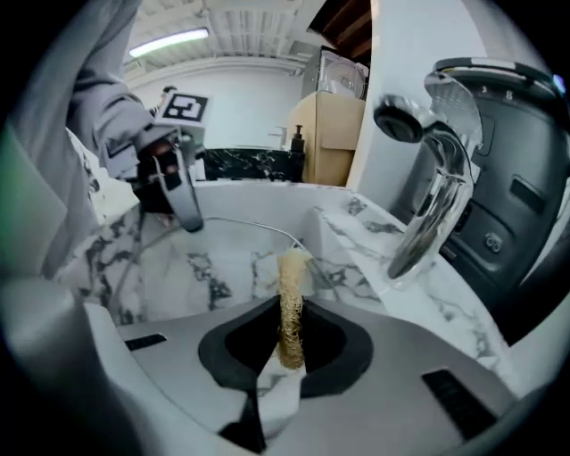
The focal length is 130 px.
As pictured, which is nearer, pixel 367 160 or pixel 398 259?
pixel 398 259

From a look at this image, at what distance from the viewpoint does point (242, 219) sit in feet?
0.908

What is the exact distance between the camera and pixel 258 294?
0.238 metres

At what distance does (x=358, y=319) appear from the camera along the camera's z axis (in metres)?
0.059

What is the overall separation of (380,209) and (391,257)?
3.85 inches

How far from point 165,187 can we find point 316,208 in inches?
10.25

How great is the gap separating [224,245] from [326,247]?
23.3 cm

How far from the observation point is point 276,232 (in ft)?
1.039

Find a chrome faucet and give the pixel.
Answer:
(435,209)

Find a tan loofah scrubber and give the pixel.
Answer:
(292,294)

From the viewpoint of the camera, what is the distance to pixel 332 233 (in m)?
0.213

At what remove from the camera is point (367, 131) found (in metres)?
0.477

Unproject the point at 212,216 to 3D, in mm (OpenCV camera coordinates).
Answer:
(-148, -24, 257)

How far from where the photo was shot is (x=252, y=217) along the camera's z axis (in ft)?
0.918

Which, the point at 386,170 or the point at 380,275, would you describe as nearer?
the point at 380,275

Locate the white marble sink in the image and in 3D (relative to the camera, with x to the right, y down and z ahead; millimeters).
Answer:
(223,266), at (-138, 86, 281)

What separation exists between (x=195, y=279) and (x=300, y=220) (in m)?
0.261

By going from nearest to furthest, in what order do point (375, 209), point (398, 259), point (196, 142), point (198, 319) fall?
point (198, 319)
point (398, 259)
point (196, 142)
point (375, 209)

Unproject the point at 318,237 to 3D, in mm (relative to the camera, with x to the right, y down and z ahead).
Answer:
(67, 19, 258)

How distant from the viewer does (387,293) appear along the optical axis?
0.393ft
